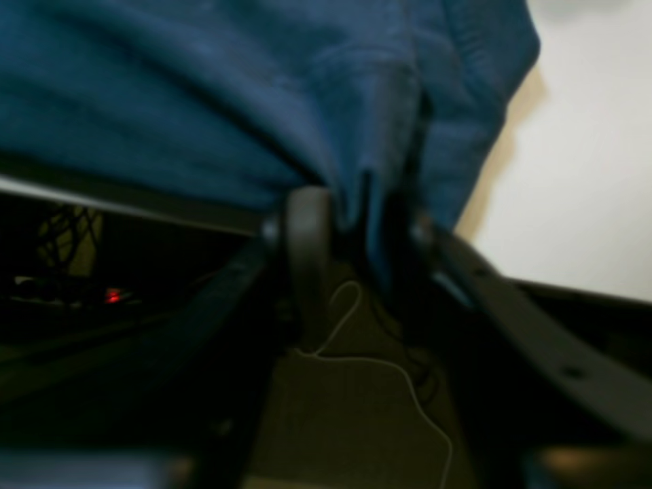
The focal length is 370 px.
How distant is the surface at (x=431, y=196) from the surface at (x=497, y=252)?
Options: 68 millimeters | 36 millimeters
36 millimeters
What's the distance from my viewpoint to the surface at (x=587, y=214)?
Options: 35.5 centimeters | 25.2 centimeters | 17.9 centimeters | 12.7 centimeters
12.7 centimeters
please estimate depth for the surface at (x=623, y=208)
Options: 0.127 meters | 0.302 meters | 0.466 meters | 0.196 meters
0.127 meters
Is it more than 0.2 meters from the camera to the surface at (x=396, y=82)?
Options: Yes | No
No
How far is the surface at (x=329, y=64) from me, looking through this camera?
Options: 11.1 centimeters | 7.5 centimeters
11.1 centimeters
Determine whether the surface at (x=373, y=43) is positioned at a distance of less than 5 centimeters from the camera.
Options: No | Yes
No
